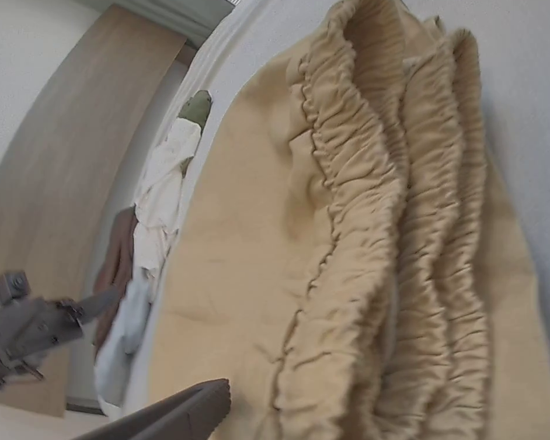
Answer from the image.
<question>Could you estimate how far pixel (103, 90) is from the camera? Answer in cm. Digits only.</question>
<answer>109.2</answer>
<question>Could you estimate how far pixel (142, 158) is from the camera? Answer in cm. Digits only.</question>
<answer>115.0</answer>
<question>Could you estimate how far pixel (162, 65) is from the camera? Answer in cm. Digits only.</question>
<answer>124.6</answer>
